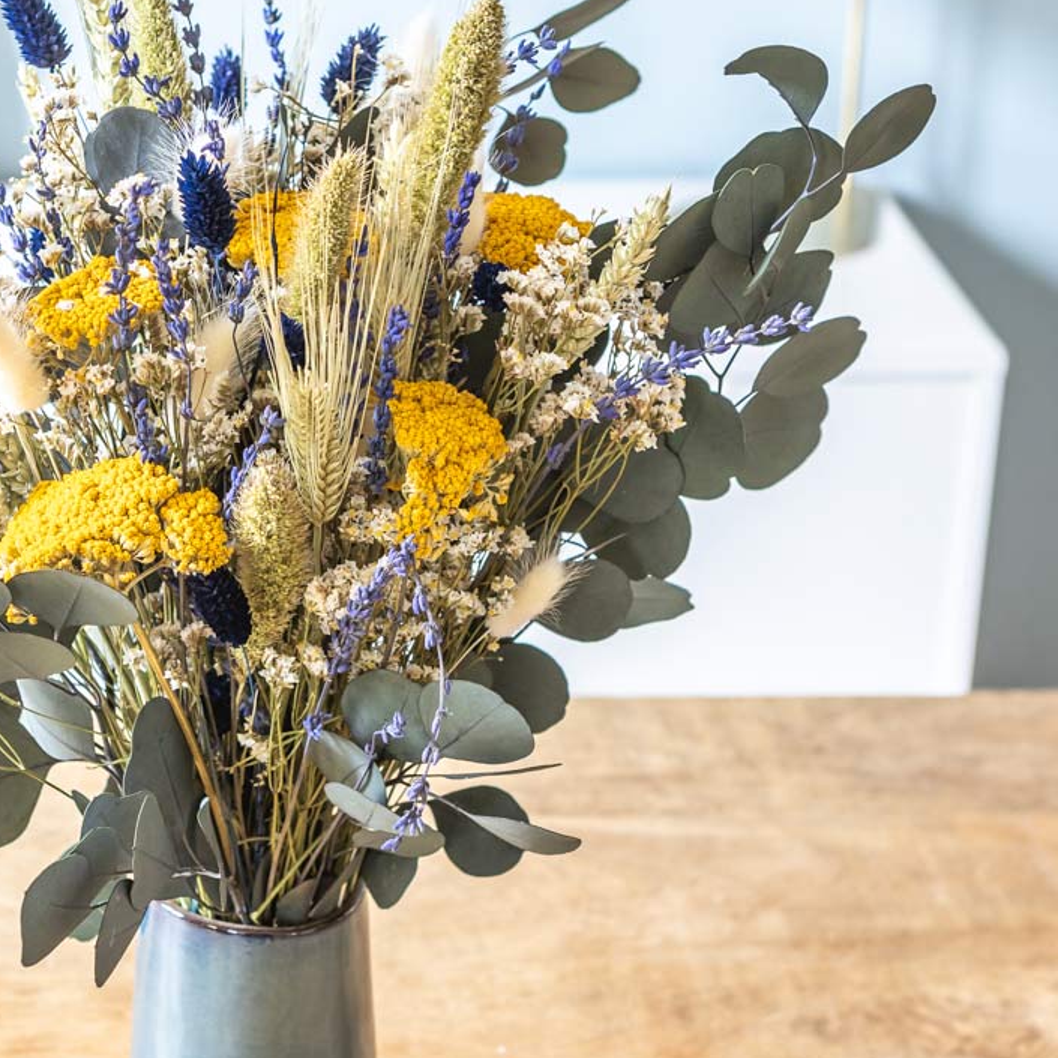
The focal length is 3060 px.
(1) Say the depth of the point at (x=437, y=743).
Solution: 1.28m
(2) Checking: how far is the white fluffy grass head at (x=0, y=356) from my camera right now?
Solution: 1.22m
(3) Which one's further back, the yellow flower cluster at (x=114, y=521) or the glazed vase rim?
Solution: The glazed vase rim
